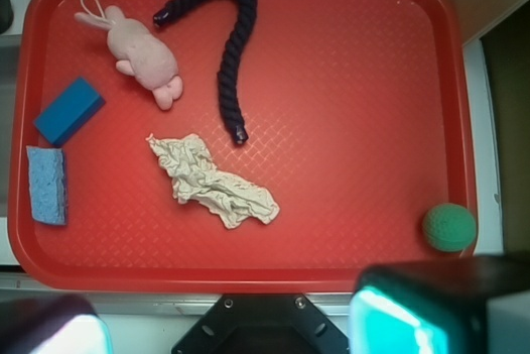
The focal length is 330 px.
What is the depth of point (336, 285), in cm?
28.0
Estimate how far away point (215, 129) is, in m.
0.300
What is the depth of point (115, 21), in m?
0.279
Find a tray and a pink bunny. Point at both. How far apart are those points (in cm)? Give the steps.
Tray: at (230, 273), depth ≈ 28.4 cm
Pink bunny: at (141, 54), depth ≈ 27.4 cm
Offset across the image ≈ 19.8 cm
Depth offset = 28.4 - 27.4 = 1.0 cm
Distance = √(offset across the image² + depth offset²) = √(19.8² + 1.0²) = 19.8 cm
